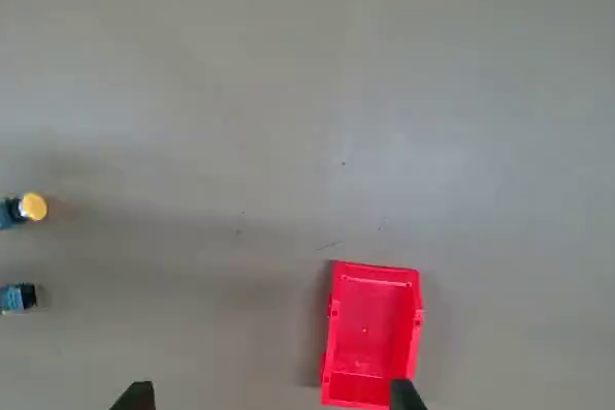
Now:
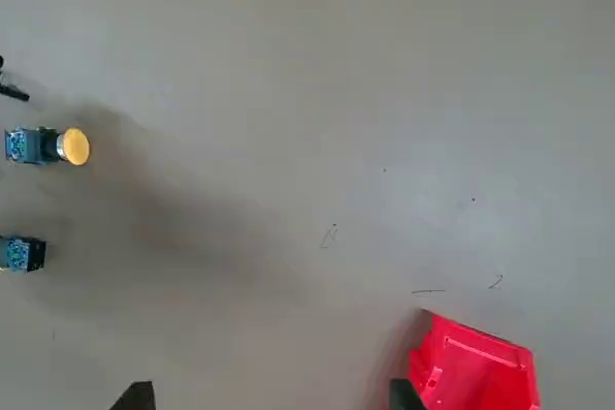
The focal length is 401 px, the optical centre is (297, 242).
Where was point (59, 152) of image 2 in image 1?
[22, 213]
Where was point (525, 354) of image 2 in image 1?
[411, 273]
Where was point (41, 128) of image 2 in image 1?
[6, 198]
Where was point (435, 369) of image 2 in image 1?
[334, 301]
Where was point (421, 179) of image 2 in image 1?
[298, 159]
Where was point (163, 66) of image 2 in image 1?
[82, 128]
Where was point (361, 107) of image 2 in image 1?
[236, 117]
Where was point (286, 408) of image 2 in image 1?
[247, 366]
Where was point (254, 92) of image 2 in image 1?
[154, 128]
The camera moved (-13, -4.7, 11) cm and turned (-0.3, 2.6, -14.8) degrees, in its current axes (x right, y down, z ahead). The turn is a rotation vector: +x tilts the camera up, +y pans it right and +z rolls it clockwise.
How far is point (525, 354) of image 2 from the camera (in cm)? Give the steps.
Same point in image 1: (411, 273)
Lens distortion: small
Without the rotation = (411, 273) rotated by (0.3, -2.6, 14.8) degrees = (380, 296)
Disparity in x = 380 − 525 = -145 px
Pixels from centre = 380 − 297 = 83 px
Depth = (focal length × move right − pixels from centre × move ahead) ÷ disparity = (401 × (-13) − 83 × 11) ÷ (-145) = (-5213 − 913) ÷ (-145) = -6126 ÷ (-145) = 42.2 cm
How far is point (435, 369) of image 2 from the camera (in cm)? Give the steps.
Same point in image 1: (334, 301)
Lens distortion: small
Without the rotation = (334, 301) rotated by (0.3, -2.6, 14.8) degrees = (300, 304)
Disparity in x = 300 − 435 = -135 px
Pixels from centre = 300 − 297 = 3 px
Depth = (focal length × move right − pixels from centre × move ahead) ÷ disparity = (401 × (-13) − 3 × 11) ÷ (-135) = (-5213 − 33) ÷ (-135) = -5246 ÷ (-135) = 38.9 cm
